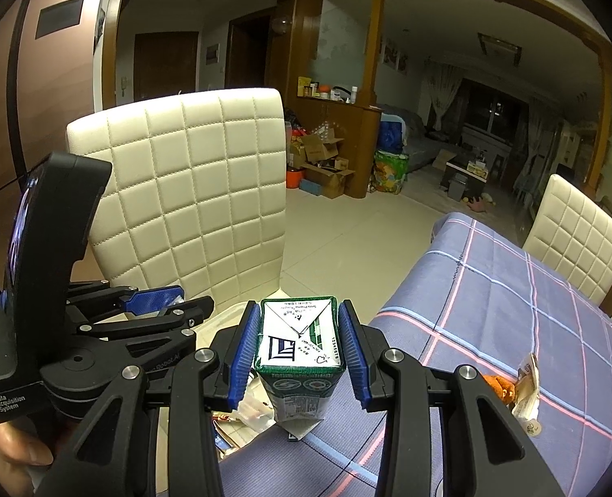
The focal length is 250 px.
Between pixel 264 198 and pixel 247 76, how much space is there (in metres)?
3.347

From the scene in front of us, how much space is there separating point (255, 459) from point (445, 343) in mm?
215

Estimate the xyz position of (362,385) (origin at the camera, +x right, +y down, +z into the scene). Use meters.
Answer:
(0.018, 0.043, 0.069)

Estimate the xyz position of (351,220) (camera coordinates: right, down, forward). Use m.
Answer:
(0.373, -0.225, 2.009)

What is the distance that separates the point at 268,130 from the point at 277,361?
1.390 feet

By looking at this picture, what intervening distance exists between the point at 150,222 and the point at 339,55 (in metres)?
2.597

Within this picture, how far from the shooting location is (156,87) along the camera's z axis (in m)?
2.651

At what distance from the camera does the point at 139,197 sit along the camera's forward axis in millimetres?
308

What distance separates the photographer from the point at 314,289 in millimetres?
1363

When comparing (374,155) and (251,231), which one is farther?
(374,155)

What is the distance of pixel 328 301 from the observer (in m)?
0.119

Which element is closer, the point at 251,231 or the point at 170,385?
the point at 170,385

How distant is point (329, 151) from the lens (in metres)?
2.128

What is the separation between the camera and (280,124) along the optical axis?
435mm

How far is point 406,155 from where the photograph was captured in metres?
2.498

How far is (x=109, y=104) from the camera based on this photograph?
105.8 cm

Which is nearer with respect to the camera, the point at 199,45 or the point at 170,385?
the point at 170,385
